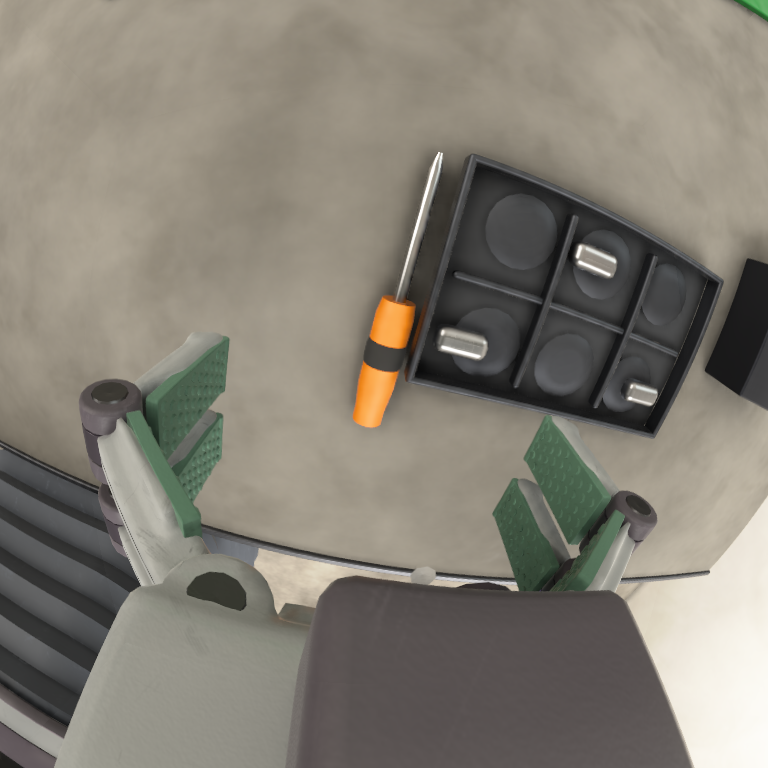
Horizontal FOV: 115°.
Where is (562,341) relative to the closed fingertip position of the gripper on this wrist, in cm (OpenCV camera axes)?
(9.8, -4.2, 5.5)

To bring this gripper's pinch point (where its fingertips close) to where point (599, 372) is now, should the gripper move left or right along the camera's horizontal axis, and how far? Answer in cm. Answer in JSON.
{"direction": "right", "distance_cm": 12.9}

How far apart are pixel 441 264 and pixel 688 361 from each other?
169 millimetres

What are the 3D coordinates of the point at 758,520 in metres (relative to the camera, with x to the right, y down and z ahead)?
(1.656, 0.604, 1.029)

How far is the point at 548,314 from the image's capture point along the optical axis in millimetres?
186

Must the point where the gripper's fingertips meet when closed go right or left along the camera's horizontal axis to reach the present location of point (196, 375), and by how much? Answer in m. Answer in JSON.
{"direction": "left", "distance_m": 0.049}

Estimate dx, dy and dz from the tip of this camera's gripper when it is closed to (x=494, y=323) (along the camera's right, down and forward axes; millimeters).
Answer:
(58, -50, 51)

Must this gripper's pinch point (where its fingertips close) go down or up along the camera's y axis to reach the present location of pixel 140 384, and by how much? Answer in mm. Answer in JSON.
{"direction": "up", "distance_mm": 19}

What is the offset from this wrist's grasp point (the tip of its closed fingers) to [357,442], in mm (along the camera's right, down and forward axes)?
(-14, 16, 93)

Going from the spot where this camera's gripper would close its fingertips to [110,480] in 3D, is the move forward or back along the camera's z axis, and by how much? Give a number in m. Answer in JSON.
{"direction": "back", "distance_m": 0.075}

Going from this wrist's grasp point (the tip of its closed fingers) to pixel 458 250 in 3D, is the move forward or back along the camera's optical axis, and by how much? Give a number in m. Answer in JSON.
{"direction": "forward", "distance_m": 0.038}

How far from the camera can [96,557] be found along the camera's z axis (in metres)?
0.226

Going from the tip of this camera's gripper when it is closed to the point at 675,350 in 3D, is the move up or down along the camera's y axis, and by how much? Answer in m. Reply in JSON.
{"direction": "up", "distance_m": 0.040}

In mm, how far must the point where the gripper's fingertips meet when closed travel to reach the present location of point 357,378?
79

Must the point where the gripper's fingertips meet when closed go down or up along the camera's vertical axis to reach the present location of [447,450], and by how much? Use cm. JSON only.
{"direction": "down", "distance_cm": 2.1}

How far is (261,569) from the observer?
1452 mm

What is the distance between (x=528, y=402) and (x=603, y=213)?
107mm

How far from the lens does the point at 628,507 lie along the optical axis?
8.6 cm

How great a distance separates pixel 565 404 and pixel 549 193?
0.120 metres

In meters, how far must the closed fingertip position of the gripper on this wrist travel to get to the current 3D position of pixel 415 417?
0.088
